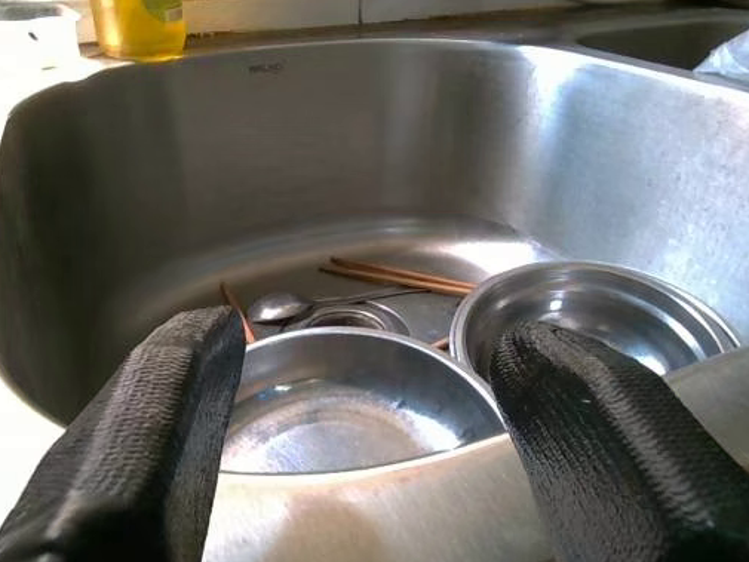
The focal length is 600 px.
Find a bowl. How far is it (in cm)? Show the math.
Pixel: (648, 319)
Opposite edges: (452, 322), (716, 315)
Size in the image = sqrt((716 - 452)^2 + (322 - 315)^2) = 264 px
Actual size ≈ 15.5 cm
Distance from the camera = focal length * actual size / size in the image = 600 * 15.5 / 264 = 35.2 cm
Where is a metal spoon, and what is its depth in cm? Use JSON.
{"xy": [276, 307], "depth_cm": 53.3}
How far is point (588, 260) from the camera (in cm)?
51.7
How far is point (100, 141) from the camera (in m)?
0.436
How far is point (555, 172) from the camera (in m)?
0.524
